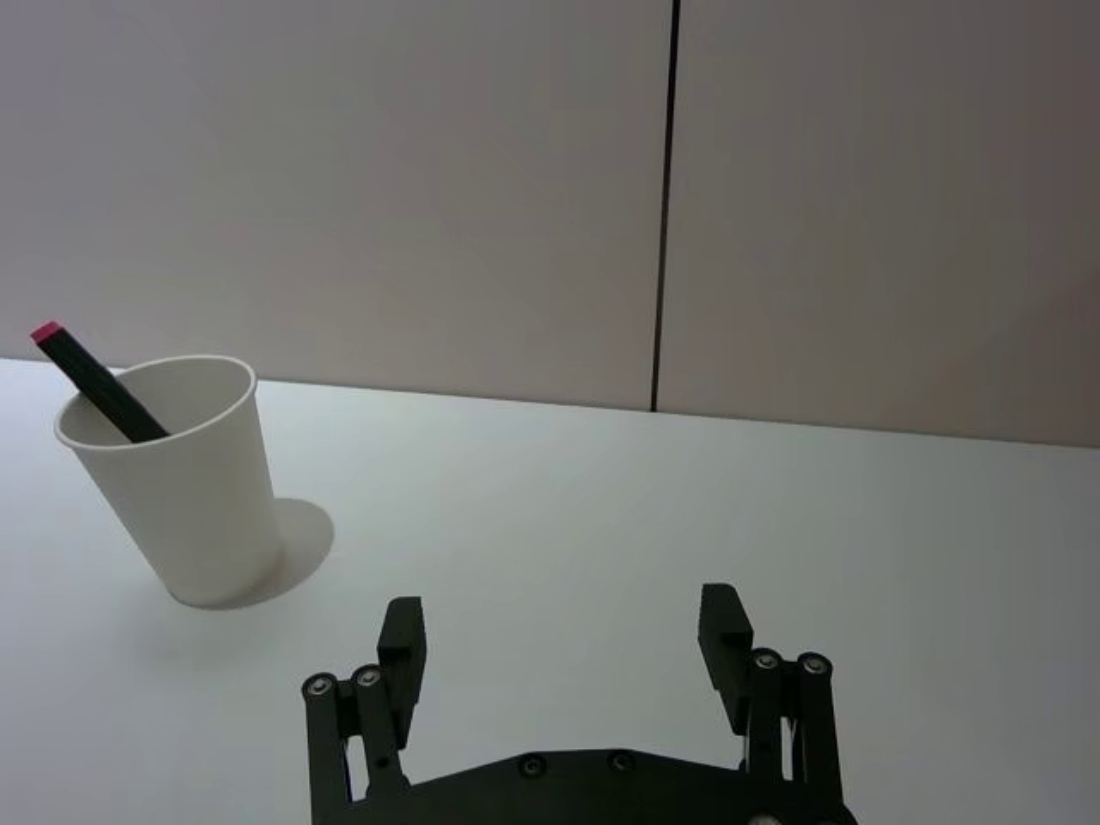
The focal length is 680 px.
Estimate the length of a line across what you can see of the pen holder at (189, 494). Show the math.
True span ≈ 12.9 cm
Opposite edges: (130, 370), (274, 568)
Span in the image = sqrt((274 - 130)^2 + (568 - 370)^2) = 245 px
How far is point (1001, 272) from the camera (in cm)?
40.9
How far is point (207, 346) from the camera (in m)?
0.56
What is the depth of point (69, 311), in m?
0.57
